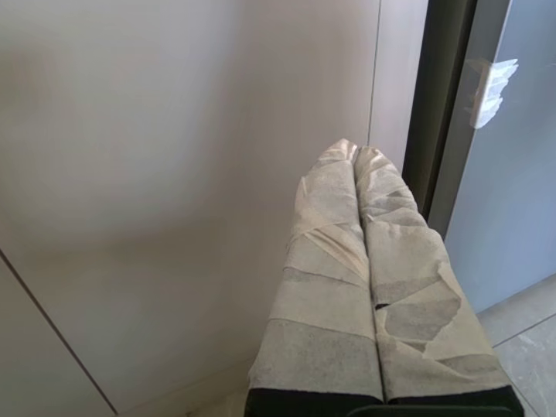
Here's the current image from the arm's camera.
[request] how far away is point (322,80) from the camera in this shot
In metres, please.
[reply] Approximately 0.59 metres
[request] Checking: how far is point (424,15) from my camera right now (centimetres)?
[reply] Approximately 59 centimetres
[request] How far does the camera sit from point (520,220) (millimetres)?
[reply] Approximately 871 millimetres
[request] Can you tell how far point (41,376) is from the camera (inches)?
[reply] Approximately 29 inches
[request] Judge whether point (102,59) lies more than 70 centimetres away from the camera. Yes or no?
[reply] No
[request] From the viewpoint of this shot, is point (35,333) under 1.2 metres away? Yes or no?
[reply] Yes
